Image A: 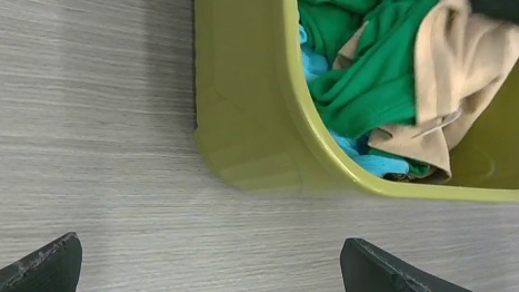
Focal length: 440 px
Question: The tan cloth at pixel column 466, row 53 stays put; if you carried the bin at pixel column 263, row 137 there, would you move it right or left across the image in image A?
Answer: Right

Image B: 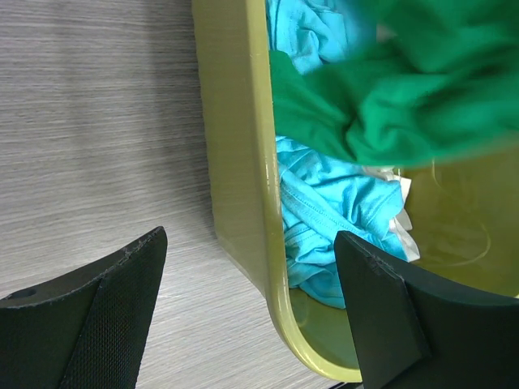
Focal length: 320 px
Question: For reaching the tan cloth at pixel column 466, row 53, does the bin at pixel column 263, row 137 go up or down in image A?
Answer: Up

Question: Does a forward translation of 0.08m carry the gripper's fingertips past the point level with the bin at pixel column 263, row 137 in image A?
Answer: No

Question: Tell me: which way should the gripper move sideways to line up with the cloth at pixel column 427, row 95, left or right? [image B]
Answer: Right

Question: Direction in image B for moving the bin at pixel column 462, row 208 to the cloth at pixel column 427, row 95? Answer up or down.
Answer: Up

